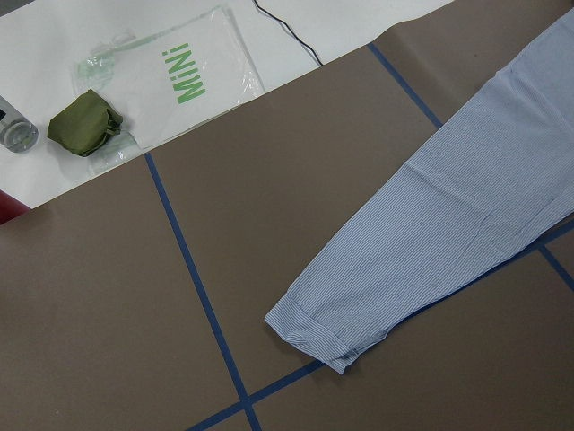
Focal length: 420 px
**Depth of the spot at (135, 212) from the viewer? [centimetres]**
61.3 centimetres

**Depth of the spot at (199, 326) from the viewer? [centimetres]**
52.8 centimetres

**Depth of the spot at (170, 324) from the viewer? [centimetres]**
53.5 centimetres

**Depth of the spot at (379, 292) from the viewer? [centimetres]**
51.2 centimetres

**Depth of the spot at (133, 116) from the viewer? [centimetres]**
82.5 centimetres

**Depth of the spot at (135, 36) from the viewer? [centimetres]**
92.2 centimetres

